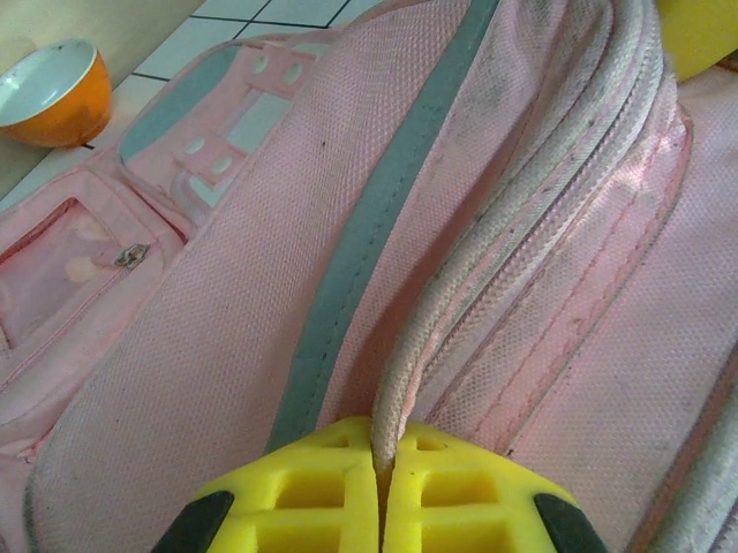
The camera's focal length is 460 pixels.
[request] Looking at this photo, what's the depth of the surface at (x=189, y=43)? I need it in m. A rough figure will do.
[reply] 0.48
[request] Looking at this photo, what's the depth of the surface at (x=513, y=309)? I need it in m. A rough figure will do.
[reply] 0.09
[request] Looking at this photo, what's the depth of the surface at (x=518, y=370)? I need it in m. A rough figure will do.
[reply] 0.10
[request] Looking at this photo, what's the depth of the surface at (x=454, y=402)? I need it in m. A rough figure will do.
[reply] 0.09
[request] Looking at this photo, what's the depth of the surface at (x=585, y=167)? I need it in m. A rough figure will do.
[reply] 0.09
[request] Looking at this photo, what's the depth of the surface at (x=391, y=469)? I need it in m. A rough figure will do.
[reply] 0.07
